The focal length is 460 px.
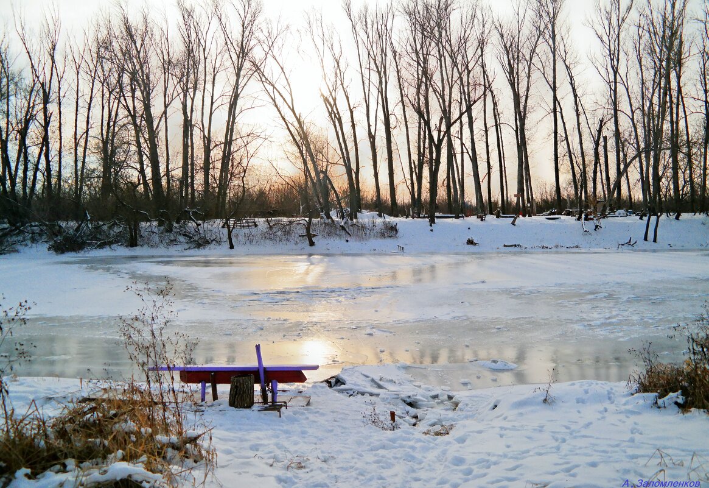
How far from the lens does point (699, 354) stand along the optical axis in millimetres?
5957

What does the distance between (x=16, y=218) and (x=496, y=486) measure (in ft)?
121

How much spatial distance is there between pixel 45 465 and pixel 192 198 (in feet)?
115

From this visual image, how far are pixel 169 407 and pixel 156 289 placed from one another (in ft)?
37.0

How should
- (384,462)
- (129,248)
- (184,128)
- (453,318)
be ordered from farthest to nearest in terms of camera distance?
(184,128) > (129,248) > (453,318) > (384,462)

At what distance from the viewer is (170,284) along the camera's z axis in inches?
655

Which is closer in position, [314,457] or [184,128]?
[314,457]

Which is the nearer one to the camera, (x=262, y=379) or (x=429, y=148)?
(x=262, y=379)

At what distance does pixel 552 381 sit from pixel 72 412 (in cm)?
622

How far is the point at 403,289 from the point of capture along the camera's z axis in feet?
49.9

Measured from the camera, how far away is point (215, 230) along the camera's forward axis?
32.9 meters

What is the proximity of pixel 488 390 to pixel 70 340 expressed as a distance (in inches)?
333

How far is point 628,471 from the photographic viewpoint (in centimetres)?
381

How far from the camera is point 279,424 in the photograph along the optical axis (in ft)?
17.9

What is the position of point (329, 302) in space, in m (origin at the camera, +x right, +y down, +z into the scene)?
(-0.74, 1.73, 13.60)

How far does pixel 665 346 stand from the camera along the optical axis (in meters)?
8.38

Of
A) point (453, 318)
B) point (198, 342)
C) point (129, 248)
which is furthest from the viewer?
point (129, 248)

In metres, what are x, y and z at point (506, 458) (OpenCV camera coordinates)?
(1.47, 2.07, 4.45)

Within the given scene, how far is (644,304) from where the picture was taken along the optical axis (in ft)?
39.7

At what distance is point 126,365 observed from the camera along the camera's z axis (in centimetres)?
785

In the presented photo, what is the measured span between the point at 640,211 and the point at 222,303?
38.4 m

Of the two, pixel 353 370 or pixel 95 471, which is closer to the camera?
pixel 95 471

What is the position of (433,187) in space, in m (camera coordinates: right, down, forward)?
(5.44, -3.85, 31.64)
